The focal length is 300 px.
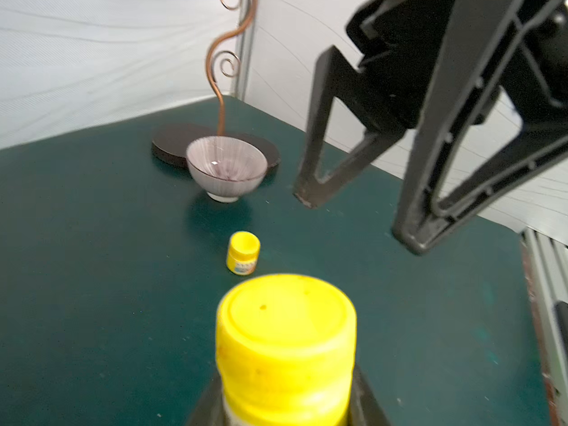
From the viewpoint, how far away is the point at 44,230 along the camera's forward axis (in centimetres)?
33.5

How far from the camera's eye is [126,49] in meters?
0.510

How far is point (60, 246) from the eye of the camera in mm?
324

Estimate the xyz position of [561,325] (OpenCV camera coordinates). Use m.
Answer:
(0.373, 0.141, 0.400)

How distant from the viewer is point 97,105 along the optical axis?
1.676 ft

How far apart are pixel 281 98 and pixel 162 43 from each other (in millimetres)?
289

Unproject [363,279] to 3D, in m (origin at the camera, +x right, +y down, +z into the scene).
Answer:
(0.102, 0.078, 0.386)

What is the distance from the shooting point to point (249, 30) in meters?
0.709

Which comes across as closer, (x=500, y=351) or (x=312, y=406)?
(x=312, y=406)

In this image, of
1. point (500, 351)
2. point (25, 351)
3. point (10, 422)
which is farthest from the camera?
point (500, 351)

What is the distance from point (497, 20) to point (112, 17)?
1.824 ft

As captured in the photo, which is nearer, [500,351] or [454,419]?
[454,419]

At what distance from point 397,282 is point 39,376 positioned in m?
0.368

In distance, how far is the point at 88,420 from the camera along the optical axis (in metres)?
0.222

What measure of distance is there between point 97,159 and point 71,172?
4.1 cm

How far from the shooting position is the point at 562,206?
21.58 inches

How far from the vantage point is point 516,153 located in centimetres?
10.7

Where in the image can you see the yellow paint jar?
(285, 366)
